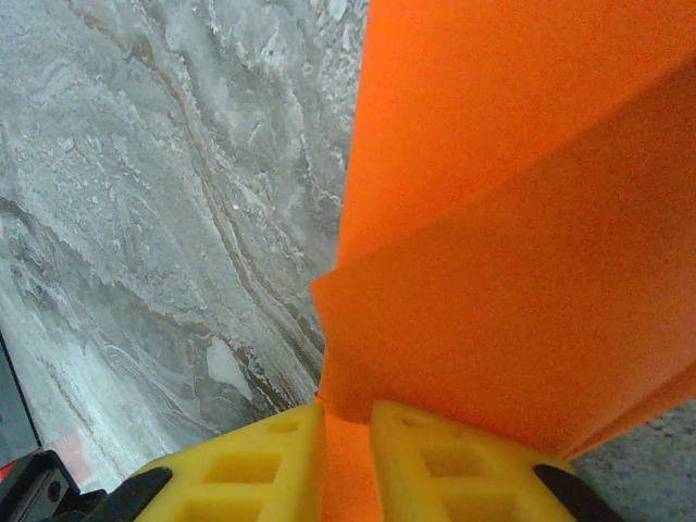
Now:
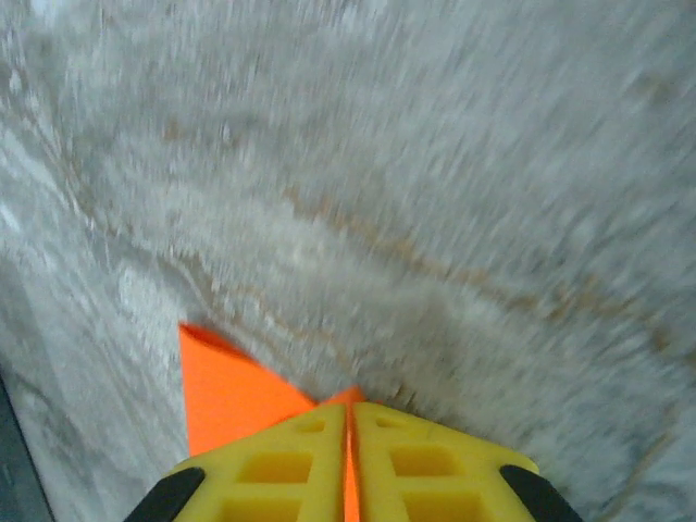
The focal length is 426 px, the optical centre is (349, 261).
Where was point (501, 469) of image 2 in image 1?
on the gripper
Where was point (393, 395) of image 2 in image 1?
moved
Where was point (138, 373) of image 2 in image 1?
[275, 98]
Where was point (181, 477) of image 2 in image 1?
on the gripper
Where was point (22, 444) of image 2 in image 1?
out of view
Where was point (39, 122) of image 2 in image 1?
out of view
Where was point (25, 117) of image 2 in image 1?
out of view
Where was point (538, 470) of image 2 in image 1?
on the gripper
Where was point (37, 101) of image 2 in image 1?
out of view
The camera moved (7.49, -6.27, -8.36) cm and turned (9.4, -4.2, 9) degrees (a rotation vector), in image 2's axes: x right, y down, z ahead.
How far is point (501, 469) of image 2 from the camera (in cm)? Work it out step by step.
Same point in image 1: it moves with the camera, so can't triangulate
Estimated depth ≈ 6.2 cm
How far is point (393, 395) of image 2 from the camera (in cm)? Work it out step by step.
Same point in image 1: it moved, so can't triangulate
Estimated depth ≈ 8.6 cm
